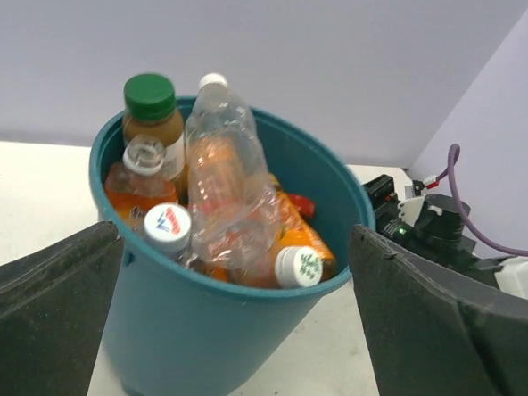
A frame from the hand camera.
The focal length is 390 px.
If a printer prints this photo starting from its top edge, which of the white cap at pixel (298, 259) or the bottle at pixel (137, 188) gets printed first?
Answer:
the bottle
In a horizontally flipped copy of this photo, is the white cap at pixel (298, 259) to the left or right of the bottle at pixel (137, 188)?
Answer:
left
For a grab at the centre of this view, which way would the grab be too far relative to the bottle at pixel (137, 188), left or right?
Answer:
right
